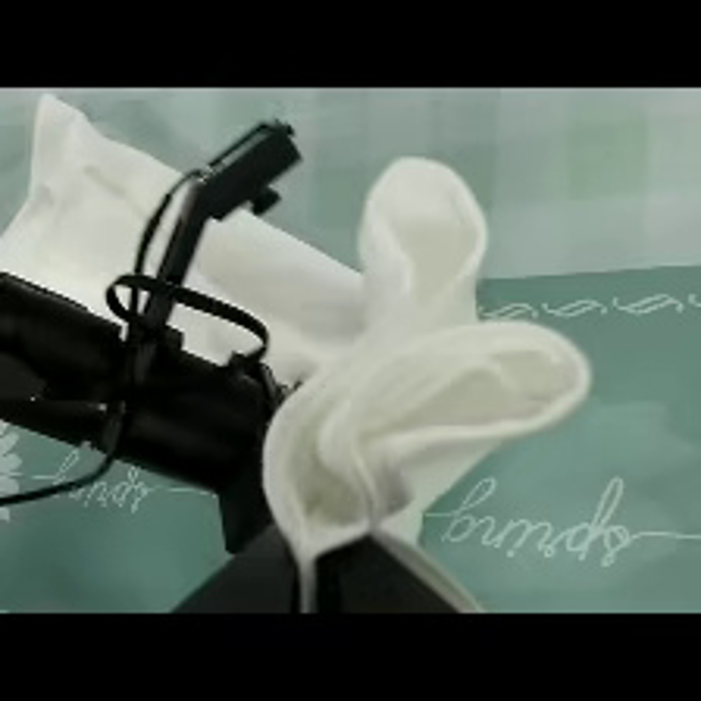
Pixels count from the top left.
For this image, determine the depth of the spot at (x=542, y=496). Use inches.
It's roughly 15.1 in from the lens.
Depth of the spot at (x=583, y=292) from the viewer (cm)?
The camera is 37.8 cm from the spot at (x=583, y=292).
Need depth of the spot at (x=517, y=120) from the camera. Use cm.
Estimated at 40.1 cm.
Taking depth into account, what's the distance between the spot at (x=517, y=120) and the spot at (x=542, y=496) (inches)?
About 8.2 in, straight-line.
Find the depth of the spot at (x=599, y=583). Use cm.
It's roughly 36.8 cm from the lens.
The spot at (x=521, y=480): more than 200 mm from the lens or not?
yes
